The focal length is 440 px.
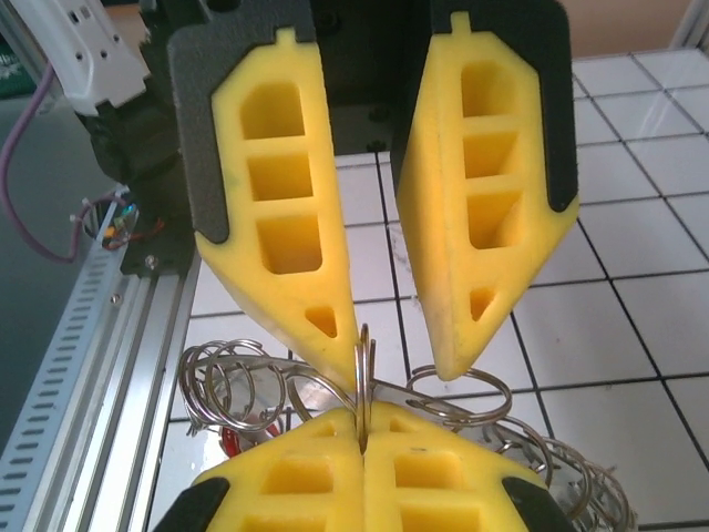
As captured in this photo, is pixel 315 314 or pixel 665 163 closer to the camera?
pixel 315 314

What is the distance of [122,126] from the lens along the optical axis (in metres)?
0.381

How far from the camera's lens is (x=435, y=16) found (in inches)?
3.12

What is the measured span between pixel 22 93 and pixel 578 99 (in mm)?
854

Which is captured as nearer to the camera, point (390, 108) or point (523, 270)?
point (523, 270)

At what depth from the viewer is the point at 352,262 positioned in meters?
0.443

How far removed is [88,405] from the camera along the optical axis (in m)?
0.367

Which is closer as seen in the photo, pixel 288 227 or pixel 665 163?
pixel 288 227

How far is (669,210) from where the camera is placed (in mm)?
456

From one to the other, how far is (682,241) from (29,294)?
26.15 inches

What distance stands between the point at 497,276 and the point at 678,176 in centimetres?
53.9

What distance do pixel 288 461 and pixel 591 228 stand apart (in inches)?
18.16

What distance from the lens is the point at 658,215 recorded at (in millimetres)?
453

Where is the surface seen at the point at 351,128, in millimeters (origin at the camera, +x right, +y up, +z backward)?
(-1, 42, -129)

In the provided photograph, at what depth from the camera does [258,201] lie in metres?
0.085

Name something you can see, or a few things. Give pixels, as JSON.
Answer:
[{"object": "keyring", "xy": [362, 359]}]

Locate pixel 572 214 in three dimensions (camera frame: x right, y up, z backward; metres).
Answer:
(0.041, 0.011, -0.082)

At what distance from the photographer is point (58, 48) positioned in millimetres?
337
